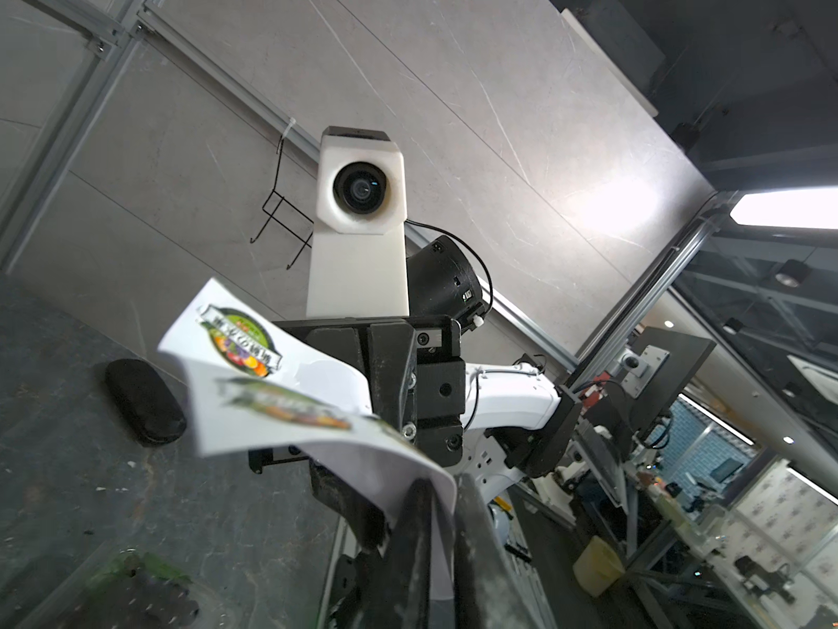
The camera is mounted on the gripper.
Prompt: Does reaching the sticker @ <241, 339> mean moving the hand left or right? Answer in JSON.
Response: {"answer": "left"}

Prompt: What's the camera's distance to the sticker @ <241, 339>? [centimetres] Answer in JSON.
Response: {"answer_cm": 8.2}

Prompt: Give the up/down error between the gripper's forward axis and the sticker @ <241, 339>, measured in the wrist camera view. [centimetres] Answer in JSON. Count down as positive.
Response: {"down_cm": -4.4}

